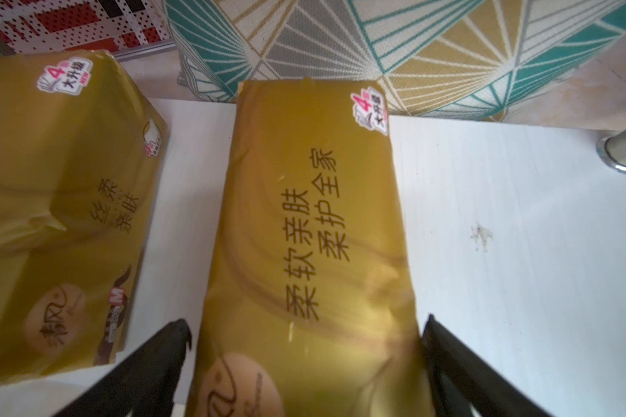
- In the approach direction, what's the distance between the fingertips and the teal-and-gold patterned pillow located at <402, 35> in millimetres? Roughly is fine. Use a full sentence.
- The fingertips would draw level with the teal-and-gold patterned pillow located at <402, 35> after a forward move of 91 mm.
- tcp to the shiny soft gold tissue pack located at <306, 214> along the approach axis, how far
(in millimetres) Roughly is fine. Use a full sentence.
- The remaining forward travel before the fingers are even with the shiny soft gold tissue pack located at <306, 214> is 13 mm.
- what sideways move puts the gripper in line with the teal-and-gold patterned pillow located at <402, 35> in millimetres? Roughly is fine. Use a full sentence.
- For the fingers to line up with the teal-and-gold patterned pillow located at <402, 35>, the hand should shift 54 mm to the right.
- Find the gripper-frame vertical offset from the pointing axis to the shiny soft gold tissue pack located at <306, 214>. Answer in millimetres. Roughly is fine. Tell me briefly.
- Shift 43 mm up.
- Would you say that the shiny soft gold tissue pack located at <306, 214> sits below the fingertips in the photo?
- No.
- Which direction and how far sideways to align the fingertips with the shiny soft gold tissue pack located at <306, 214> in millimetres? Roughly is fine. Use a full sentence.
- The sideways correction needed to align the end effector with the shiny soft gold tissue pack located at <306, 214> is 2 mm to the right.
